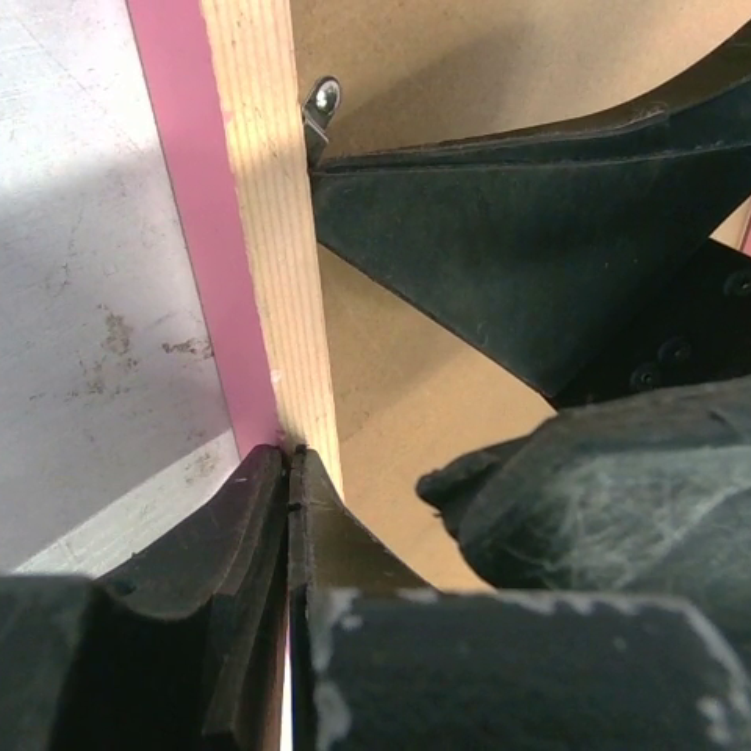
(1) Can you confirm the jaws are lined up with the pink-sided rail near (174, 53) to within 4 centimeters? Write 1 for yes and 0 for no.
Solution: 0
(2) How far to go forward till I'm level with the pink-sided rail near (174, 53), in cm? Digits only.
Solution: 2.1
